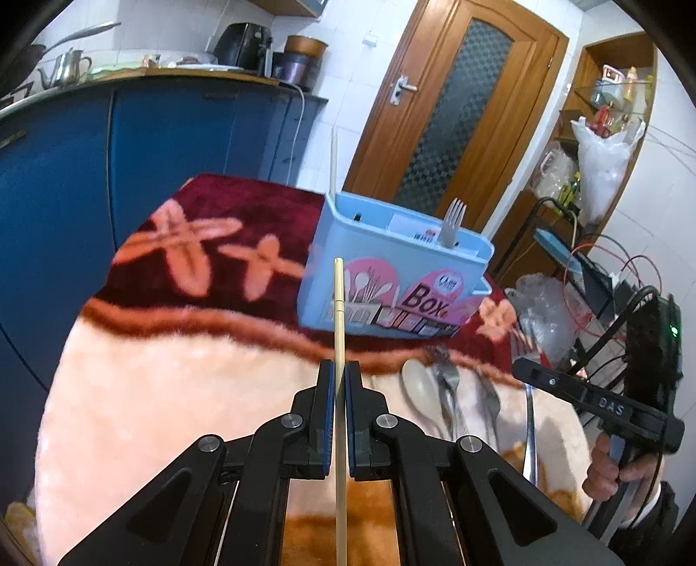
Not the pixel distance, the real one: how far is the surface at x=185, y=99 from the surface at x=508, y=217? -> 147.3 centimetres
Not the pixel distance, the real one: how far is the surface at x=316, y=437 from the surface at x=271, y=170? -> 130.1 centimetres
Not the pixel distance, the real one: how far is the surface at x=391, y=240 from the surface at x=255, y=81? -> 84.5 centimetres
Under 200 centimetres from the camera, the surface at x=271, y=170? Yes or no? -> Yes
